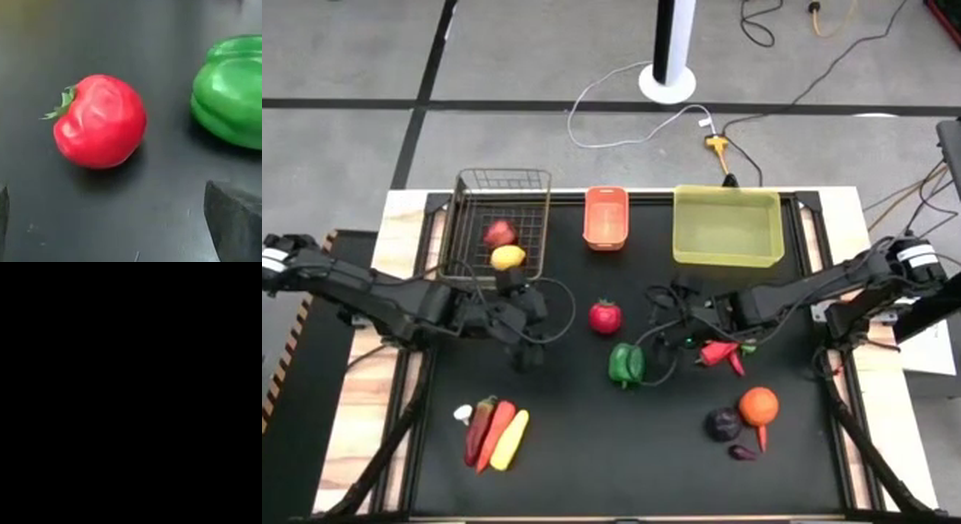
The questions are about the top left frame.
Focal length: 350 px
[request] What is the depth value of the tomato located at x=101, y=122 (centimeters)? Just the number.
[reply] 23.5
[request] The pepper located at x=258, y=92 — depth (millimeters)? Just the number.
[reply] 238
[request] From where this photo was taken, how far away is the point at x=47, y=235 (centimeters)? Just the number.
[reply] 26.3
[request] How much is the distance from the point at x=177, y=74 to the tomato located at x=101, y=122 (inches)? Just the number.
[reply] 4.6
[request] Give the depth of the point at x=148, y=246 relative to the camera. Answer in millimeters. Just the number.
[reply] 259
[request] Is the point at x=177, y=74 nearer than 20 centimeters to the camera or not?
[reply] no
